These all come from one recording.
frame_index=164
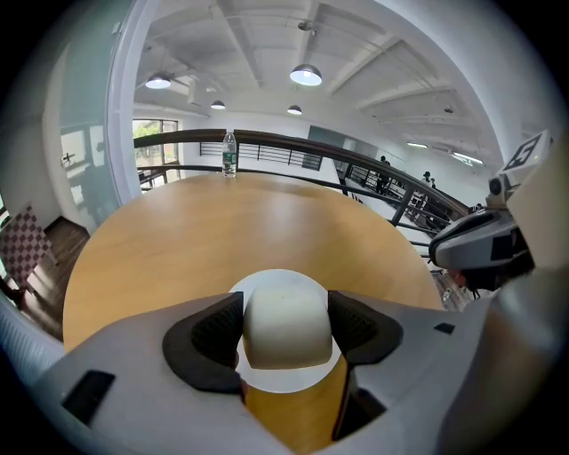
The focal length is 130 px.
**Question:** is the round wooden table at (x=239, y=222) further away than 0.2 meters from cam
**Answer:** yes

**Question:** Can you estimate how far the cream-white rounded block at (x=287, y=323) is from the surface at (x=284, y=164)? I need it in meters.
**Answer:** 6.66 meters

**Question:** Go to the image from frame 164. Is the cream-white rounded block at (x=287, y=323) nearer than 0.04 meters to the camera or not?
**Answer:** no

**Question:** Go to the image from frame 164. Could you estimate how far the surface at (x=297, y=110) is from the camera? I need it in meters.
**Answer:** 4.09 meters

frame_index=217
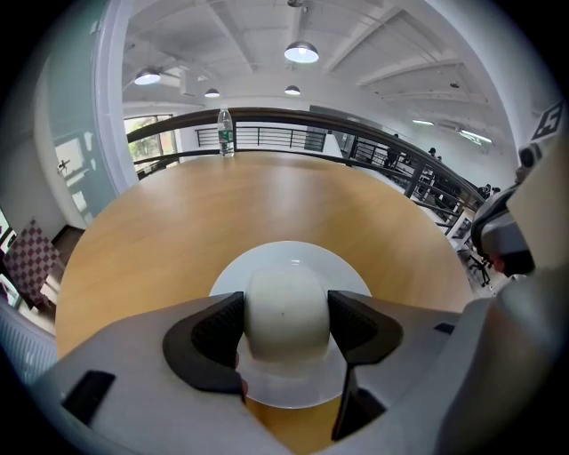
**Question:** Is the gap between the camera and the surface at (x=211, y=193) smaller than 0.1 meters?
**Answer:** no

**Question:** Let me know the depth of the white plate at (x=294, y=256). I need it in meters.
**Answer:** 0.15 meters

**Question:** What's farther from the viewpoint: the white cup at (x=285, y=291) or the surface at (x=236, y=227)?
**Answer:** the surface at (x=236, y=227)

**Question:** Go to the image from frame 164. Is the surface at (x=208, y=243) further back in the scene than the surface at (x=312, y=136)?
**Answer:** no

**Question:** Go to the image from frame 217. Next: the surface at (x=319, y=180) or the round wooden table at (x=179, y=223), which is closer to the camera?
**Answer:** the round wooden table at (x=179, y=223)

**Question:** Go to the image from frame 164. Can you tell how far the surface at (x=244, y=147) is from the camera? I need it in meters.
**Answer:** 5.40 meters

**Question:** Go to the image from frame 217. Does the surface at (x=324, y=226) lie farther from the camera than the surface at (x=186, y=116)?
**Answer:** no

